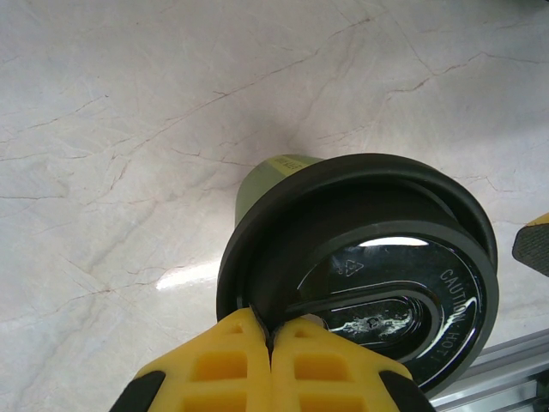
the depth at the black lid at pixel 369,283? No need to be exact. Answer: 3 inches
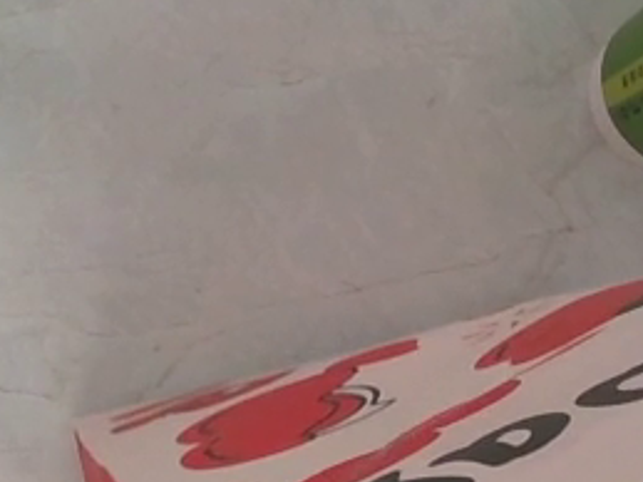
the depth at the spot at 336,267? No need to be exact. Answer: 14 inches
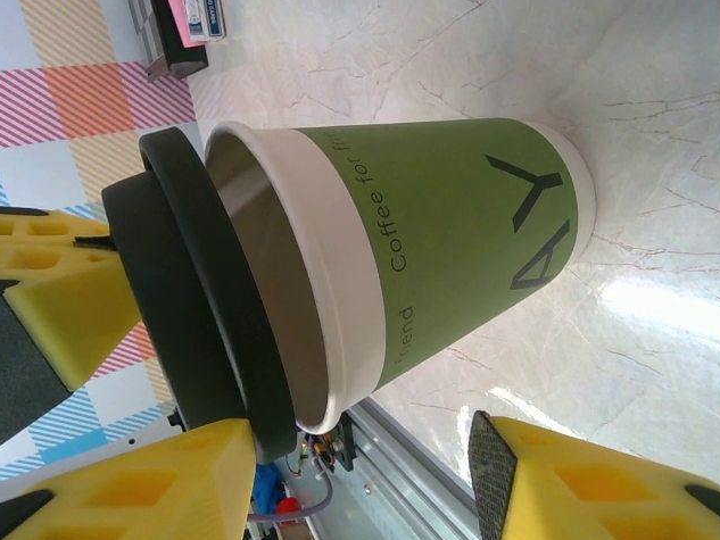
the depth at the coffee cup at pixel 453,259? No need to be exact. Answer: 4 inches
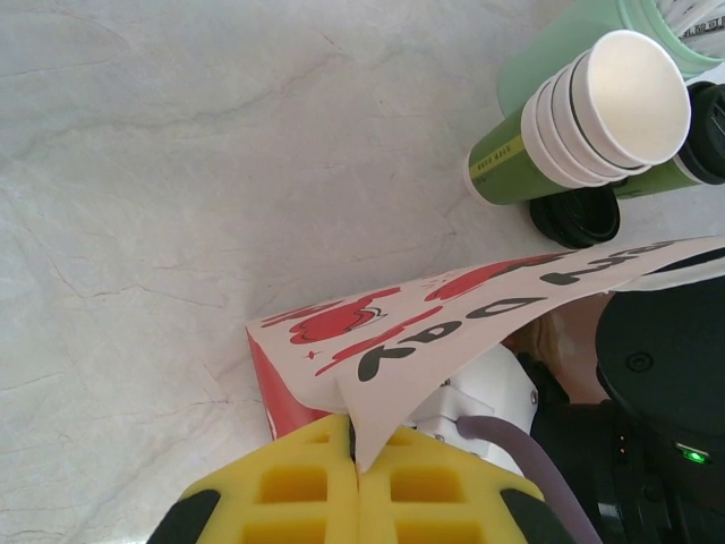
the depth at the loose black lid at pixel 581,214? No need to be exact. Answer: 16 inches
